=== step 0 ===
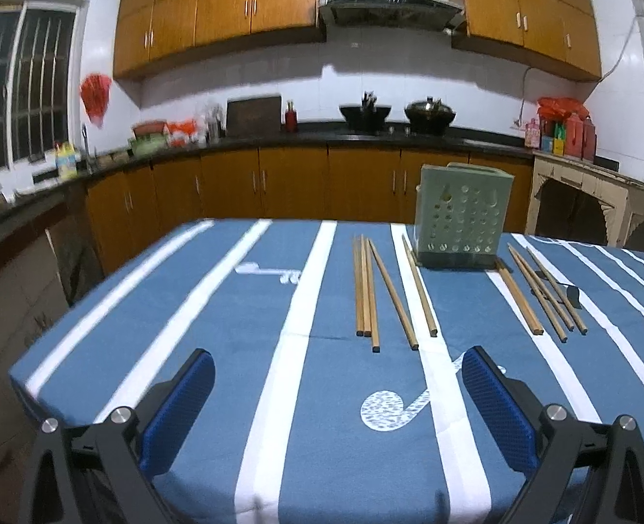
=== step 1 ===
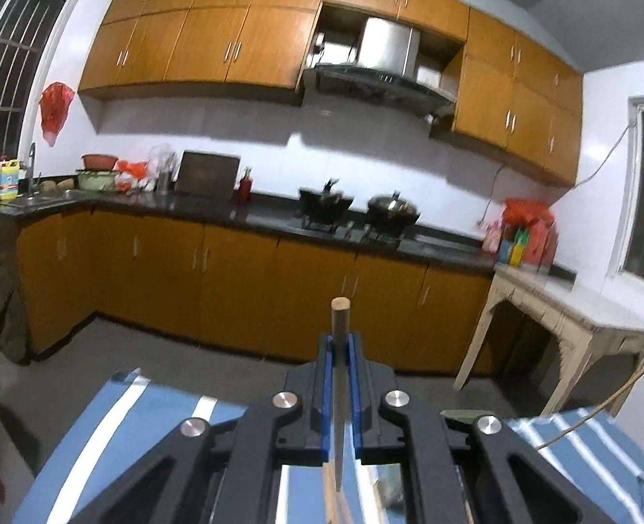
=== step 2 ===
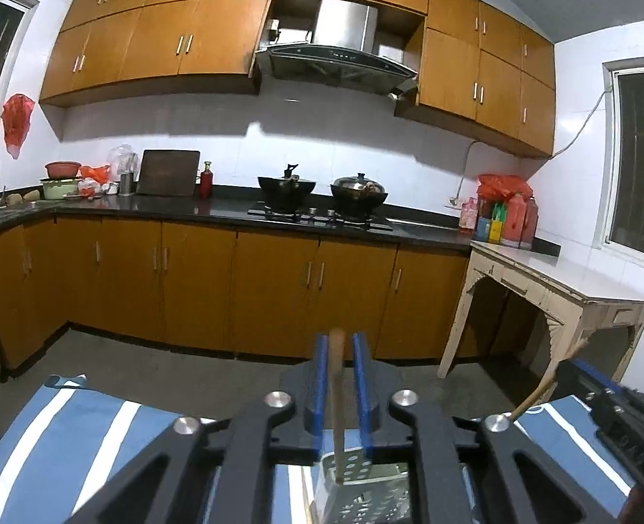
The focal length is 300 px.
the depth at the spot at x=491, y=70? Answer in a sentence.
The depth is 1.35 meters.
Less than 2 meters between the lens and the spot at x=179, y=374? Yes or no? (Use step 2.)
Yes
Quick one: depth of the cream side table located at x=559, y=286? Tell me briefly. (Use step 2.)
0.78 meters from the camera.
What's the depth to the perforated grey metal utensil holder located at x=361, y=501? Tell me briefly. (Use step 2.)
Estimated at 0.19 meters.
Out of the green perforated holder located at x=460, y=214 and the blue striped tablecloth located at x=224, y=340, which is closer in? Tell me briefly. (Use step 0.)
Closer: the blue striped tablecloth
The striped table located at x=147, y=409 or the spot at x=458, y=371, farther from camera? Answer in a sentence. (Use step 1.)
The spot at x=458, y=371 is more distant.
